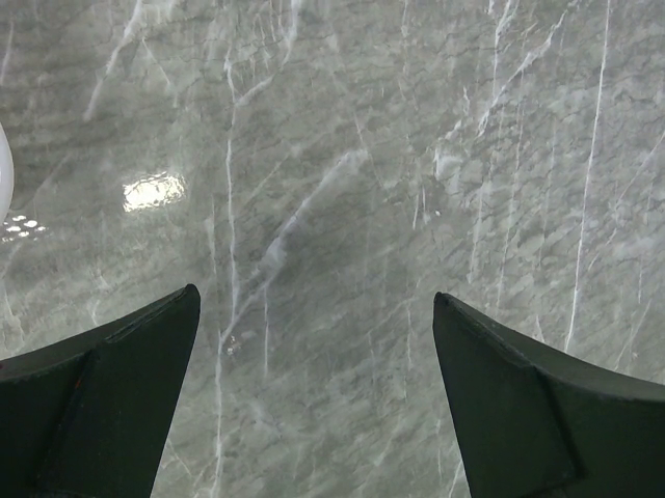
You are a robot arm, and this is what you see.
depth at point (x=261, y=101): 0.252 m.
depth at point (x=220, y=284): 0.253 m.
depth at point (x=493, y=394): 0.094 m.
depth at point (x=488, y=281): 0.313 m.
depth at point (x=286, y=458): 0.274 m.
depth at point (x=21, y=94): 0.215 m.
